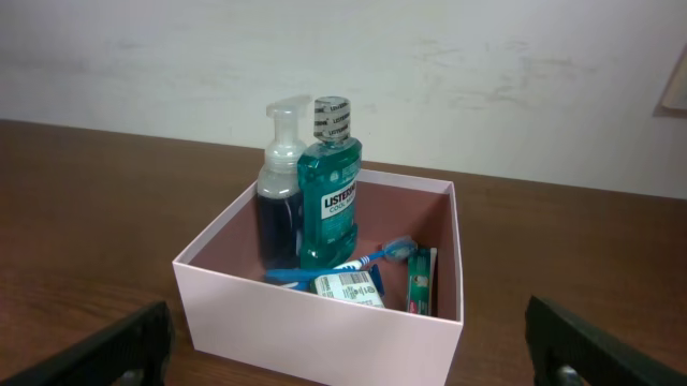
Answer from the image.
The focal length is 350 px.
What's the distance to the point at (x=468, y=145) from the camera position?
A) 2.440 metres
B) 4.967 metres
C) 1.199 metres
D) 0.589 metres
D

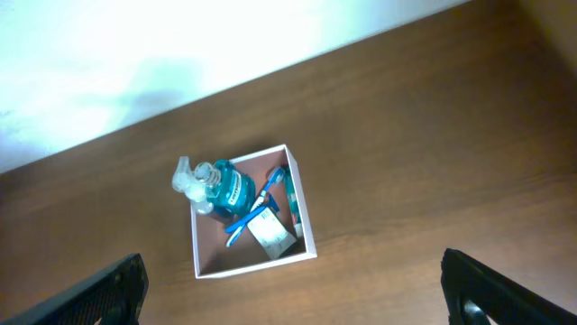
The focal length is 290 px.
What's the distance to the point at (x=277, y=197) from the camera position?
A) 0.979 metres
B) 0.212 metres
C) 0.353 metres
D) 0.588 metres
D

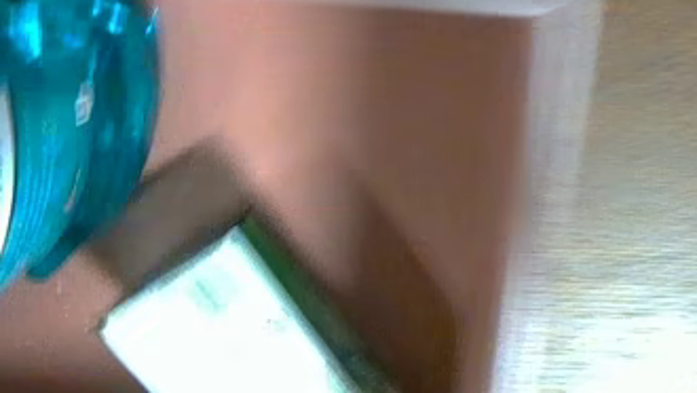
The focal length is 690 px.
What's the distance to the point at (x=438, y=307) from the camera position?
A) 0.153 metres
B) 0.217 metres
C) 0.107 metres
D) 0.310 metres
B

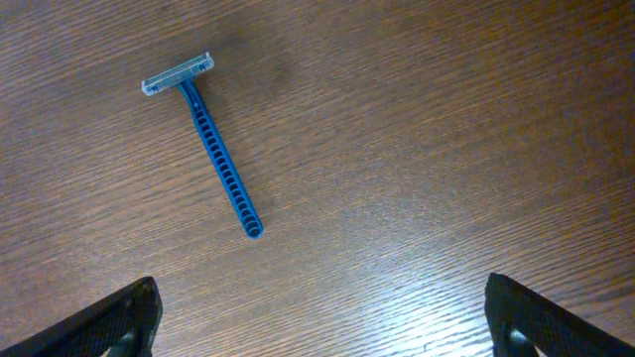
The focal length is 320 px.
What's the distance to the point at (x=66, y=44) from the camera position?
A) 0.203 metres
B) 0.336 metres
A

